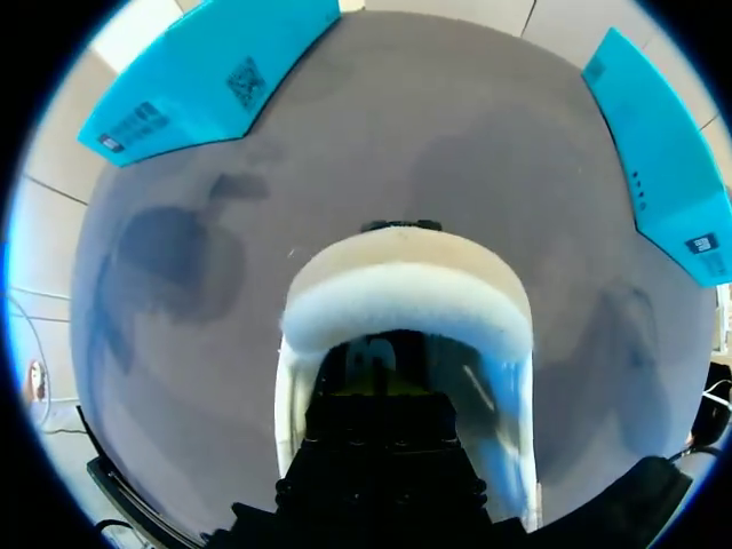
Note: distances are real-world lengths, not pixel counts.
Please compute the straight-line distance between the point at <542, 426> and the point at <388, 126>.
approx. 26.5 centimeters
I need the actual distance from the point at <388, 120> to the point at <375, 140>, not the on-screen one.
approx. 2.4 centimeters
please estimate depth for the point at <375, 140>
approx. 16.0 centimeters
